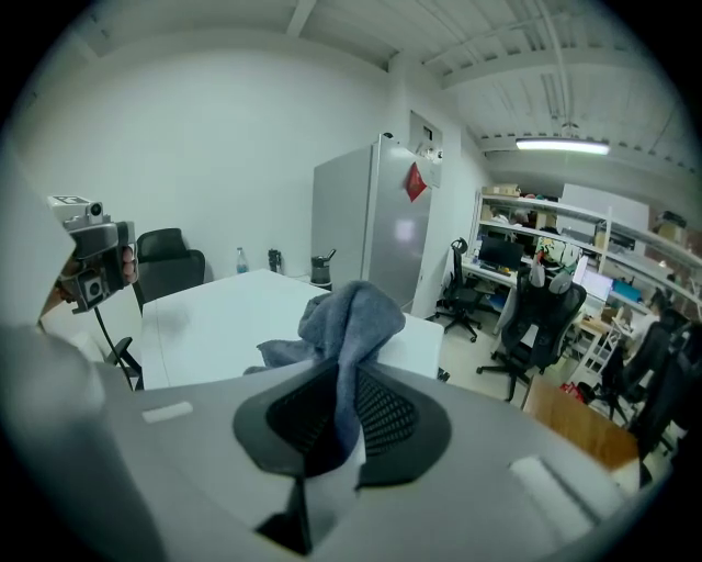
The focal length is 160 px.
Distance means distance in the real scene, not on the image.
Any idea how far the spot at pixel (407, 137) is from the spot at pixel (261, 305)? 149.7 cm
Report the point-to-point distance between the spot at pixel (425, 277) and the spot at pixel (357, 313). 172.1 cm
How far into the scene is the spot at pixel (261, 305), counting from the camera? 25.6 cm
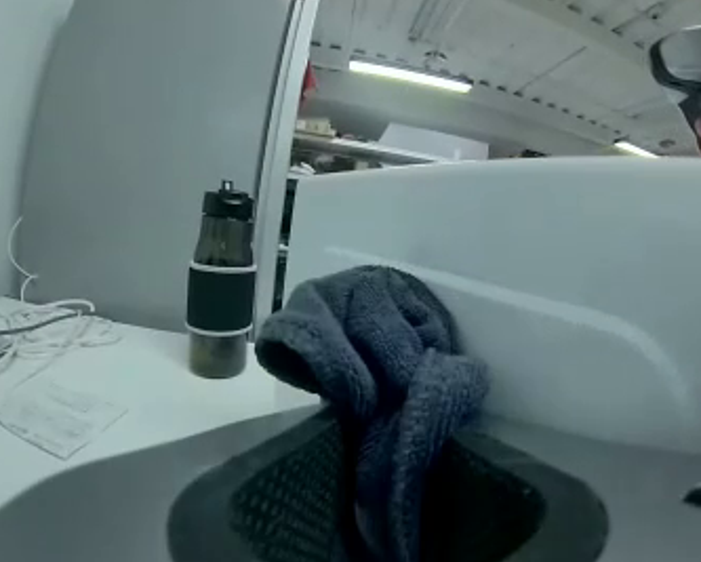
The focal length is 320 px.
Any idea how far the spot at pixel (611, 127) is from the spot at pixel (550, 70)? 160.0 cm
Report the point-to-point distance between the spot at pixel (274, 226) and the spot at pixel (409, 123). 337.3 cm
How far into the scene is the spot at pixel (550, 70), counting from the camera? 242.4 cm
